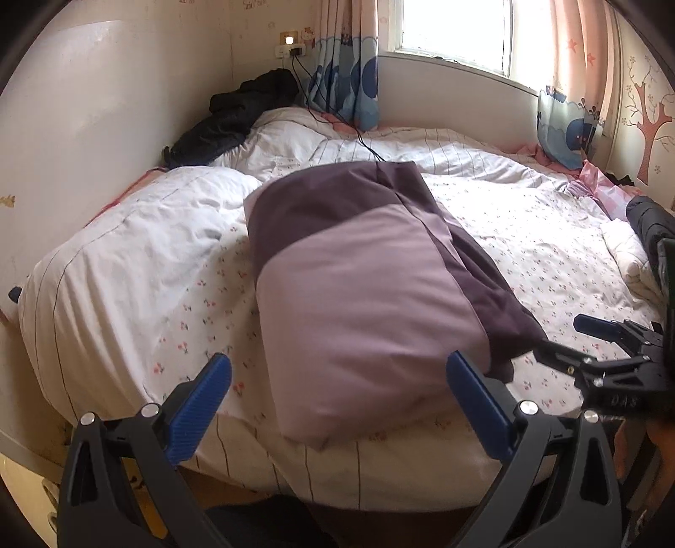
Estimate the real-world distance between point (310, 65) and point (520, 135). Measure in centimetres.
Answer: approx. 114.6 cm
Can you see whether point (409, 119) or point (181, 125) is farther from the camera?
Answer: point (409, 119)
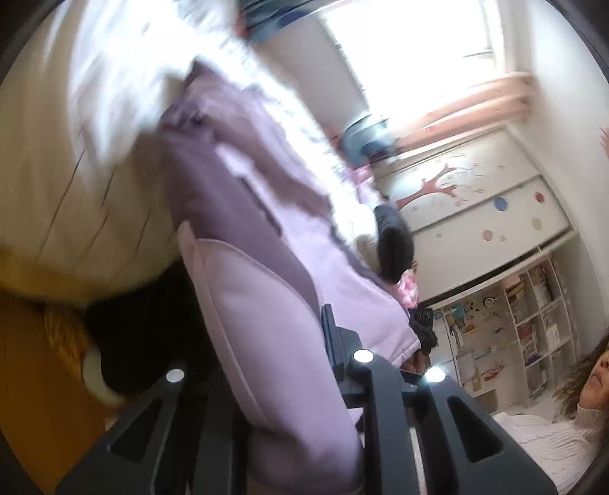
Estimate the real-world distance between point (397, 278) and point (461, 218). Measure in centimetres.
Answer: approx. 117.7 cm
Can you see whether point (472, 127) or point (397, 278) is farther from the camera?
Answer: point (472, 127)
